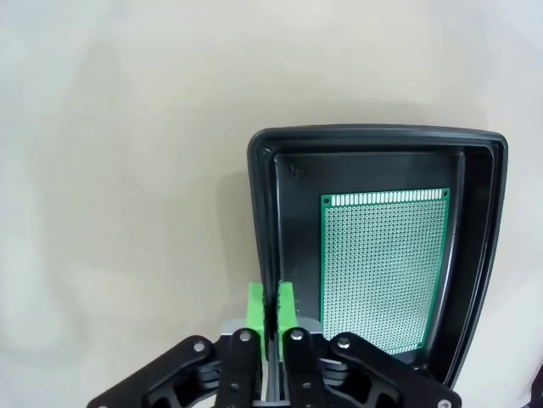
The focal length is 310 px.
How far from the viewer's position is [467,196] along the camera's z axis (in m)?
0.158

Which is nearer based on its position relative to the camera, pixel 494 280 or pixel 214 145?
pixel 214 145

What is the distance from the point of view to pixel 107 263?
164mm

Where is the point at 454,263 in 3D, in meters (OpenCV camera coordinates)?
(0.119, 0.036, 0.172)

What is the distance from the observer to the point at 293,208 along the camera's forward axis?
0.159 meters

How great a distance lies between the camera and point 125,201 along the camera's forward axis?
15.5 centimetres

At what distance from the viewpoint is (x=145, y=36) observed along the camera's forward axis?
13.2cm

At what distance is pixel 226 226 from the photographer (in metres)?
0.162

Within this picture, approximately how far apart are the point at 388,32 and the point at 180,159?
0.130 m

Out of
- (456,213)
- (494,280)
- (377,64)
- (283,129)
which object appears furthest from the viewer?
(494,280)

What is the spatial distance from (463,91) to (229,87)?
0.136 m

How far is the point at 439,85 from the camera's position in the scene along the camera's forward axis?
147 millimetres

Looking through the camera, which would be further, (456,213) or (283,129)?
(456,213)

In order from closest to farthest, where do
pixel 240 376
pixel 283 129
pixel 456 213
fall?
pixel 240 376, pixel 283 129, pixel 456 213

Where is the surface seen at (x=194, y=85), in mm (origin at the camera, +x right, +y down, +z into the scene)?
(-38, -61, 141)

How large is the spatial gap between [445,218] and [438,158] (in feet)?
0.123

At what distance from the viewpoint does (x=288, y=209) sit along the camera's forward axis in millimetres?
159

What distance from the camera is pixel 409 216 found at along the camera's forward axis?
0.538ft

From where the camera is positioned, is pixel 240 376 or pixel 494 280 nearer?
pixel 240 376

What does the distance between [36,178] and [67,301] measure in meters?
0.084

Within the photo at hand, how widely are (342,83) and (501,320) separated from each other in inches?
9.24

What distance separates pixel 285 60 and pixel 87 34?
4.38 inches

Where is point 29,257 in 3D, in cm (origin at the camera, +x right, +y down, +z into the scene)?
(-16.4, 3.3, 16.0)
